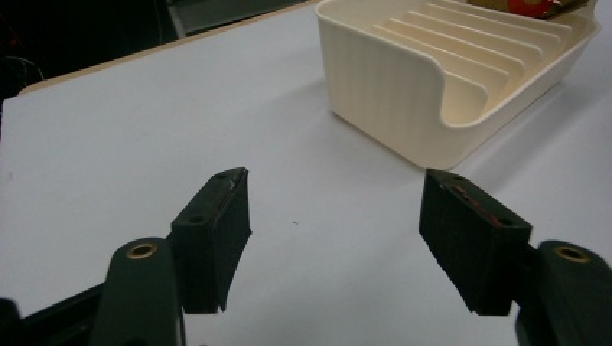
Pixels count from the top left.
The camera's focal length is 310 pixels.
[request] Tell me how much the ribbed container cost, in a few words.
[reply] Can't tell from the photo.
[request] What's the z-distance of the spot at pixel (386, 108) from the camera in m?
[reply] The distance from the camera to the spot at pixel (386, 108) is 0.230 meters.
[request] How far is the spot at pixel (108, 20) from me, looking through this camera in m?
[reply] The distance from the camera to the spot at pixel (108, 20) comes out to 1.348 meters.
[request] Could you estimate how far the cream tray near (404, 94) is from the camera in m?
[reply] The cream tray near (404, 94) has a depth from the camera of 0.207 meters.
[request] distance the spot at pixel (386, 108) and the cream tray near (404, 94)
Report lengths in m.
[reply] In the real scene, the spot at pixel (386, 108) and the cream tray near (404, 94) are separated by 0.025 meters, point to point.
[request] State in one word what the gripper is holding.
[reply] Nothing
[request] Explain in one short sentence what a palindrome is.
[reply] A palindrome is a word or phrase that reads the same forwards and backwards.
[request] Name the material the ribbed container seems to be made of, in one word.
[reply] Plastic
